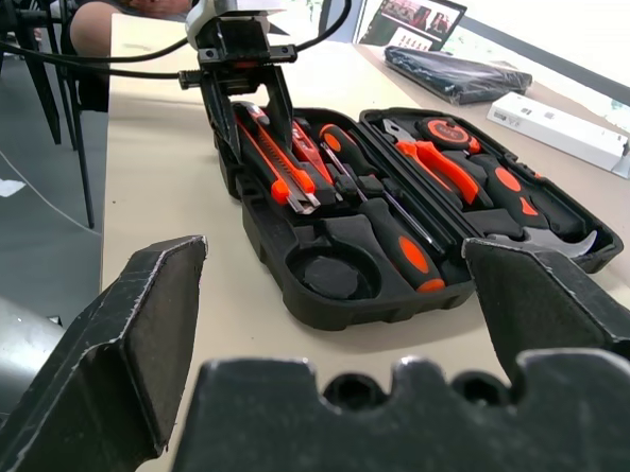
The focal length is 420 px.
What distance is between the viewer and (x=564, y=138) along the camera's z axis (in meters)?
0.546

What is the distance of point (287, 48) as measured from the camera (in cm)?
32.4

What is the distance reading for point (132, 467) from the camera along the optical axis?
0.065 metres

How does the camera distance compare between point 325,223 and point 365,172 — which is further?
point 365,172

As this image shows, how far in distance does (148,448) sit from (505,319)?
0.229 ft

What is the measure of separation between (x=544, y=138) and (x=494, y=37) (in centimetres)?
57.6

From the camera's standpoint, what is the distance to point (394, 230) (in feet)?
0.938

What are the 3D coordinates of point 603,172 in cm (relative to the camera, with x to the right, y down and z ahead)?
(36.4, -8.0, 53.0)

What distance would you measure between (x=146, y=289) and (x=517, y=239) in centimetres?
31.2

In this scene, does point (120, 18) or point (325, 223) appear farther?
point (120, 18)

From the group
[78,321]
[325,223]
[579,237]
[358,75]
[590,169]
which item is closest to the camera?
[78,321]

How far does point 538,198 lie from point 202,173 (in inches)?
11.40

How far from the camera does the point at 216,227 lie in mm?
287

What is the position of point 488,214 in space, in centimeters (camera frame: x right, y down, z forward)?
(13.7, -1.7, 33.4)

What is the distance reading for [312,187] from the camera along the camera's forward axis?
0.283 m

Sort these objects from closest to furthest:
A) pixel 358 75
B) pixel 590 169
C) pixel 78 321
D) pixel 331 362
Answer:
pixel 78 321 → pixel 331 362 → pixel 590 169 → pixel 358 75

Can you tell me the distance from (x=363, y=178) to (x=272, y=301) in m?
0.137

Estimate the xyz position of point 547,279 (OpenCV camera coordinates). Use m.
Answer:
(0.039, 0.007, 0.070)

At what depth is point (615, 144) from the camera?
553mm

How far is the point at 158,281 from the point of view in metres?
0.070

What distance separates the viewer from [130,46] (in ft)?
1.726

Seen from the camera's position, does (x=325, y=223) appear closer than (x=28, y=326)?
Yes

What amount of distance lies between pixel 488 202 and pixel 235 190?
0.207m
